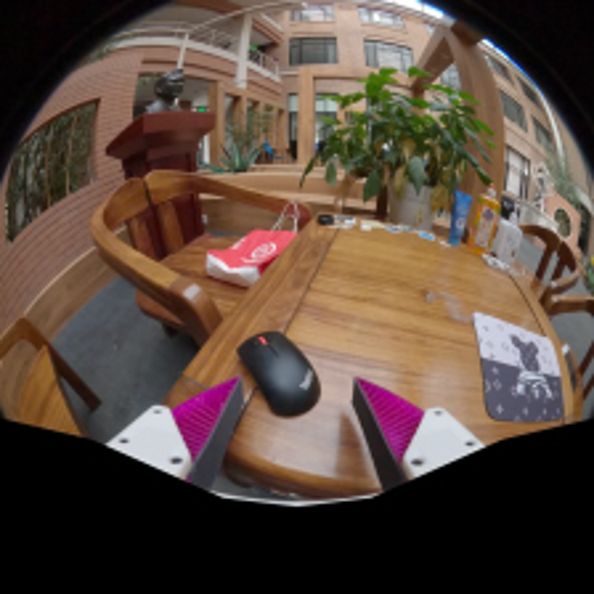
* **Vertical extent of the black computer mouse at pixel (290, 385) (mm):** 26
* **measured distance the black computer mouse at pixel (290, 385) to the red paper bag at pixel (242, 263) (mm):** 519
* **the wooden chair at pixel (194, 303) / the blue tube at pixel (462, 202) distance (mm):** 700
